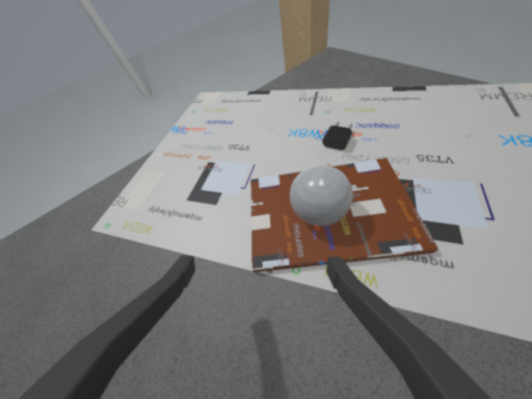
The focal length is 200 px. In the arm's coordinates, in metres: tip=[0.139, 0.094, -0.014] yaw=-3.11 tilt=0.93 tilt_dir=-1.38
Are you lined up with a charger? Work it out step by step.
Charger: pixel (337, 136)
Spot straight below the gripper: (274, 284)
Offset right in the image ≈ 0.091 m
Offset up in the image ≈ 0.179 m
Image right, in the arm's axes = (cos(yaw), sin(yaw)) = (cos(-3.11), sin(-3.11)) = (-1.000, -0.032)
Image up, in the arm's axes = (-sin(yaw), cos(yaw)) = (0.032, -1.000)
Move = offset right × image right + offset up × image up = 0.091 × (-1.000, -0.032) + 0.179 × (0.032, -1.000) = (-0.085, -0.182) m
New position = tip + move = (0.139, 0.094) + (-0.085, -0.182) = (0.054, -0.088) m
Length of the move = √((-0.085)² + (-0.182)²) = 0.201 m
Lined up (within 0.02 m)? 0.201 ≥ 0.02, so no
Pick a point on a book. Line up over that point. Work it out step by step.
Book: pixel (353, 238)
Spot straight below the gripper: (274, 284)
Offset right in the image ≈ 0.080 m
Offset up in the image ≈ 0.037 m
Image right, in the arm's axes = (cos(yaw), sin(yaw)) = (cos(-3.11), sin(-3.11)) = (-1.000, -0.032)
Image up, in the arm's axes = (-sin(yaw), cos(yaw)) = (0.032, -1.000)
Move = offset right × image right + offset up × image up = 0.080 × (-1.000, -0.032) + 0.037 × (0.032, -1.000) = (-0.079, -0.040) m
New position = tip + move = (0.139, 0.094) + (-0.079, -0.040) = (0.060, 0.054) m
Length of the move = √((-0.079)² + (-0.040)²) = 0.089 m
Already lined up (within 0.02 m)? 0.089 ≥ 0.02, so no
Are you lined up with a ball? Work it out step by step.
Ball: pixel (321, 195)
Spot straight below the gripper: (274, 284)
Offset right in the image ≈ 0.050 m
Offset up in the image ≈ 0.055 m
Image right, in the arm's axes = (cos(yaw), sin(yaw)) = (cos(-3.11), sin(-3.11)) = (-1.000, -0.032)
Image up, in the arm's axes = (-sin(yaw), cos(yaw)) = (0.032, -1.000)
Move = offset right × image right + offset up × image up = 0.050 × (-1.000, -0.032) + 0.055 × (0.032, -1.000) = (-0.048, -0.057) m
New position = tip + move = (0.139, 0.094) + (-0.048, -0.057) = (0.091, 0.037) m
Length of the move = √((-0.048)² + (-0.057)²) = 0.075 m
Lined up (within 0.02 m)? 0.075 ≥ 0.02, so no
